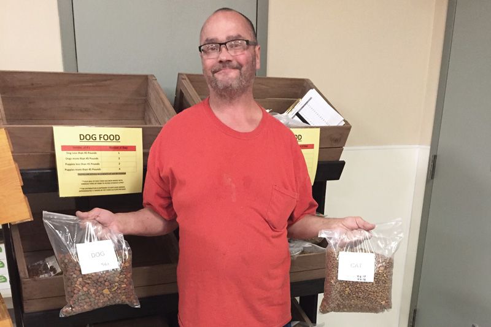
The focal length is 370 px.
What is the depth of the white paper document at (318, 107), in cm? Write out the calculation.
Edges: (307, 91), (341, 125)
True span ≈ 17.7 cm
Span in the image = sqrt((341 - 307)^2 + (125 - 91)^2) = 48 px
Distance from the camera = focal length * true span / span in the image = 370 * 17.7 / 48 = 136.4 cm
